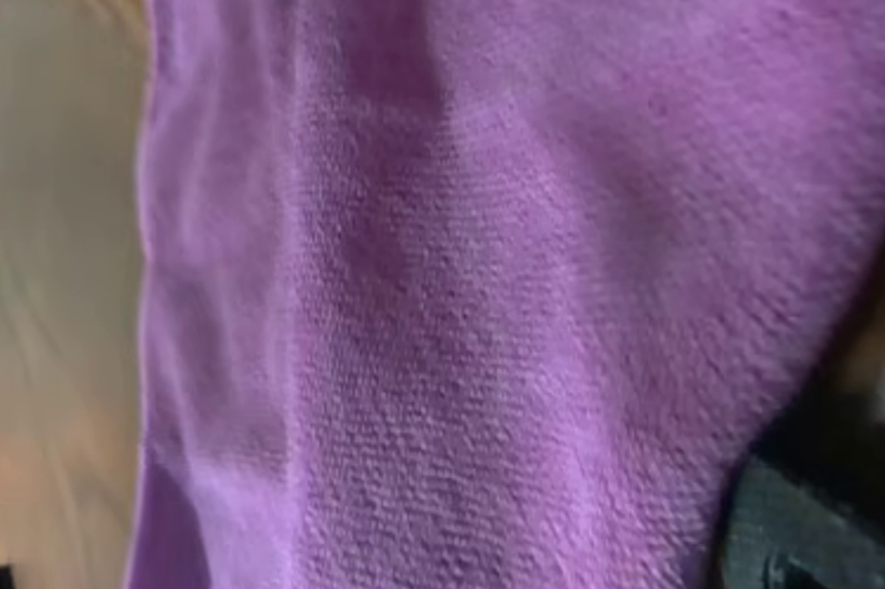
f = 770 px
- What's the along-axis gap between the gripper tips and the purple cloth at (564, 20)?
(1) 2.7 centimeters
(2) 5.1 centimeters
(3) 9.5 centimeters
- (2)
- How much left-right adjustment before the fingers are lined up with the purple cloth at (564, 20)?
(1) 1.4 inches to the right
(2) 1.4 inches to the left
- (1)
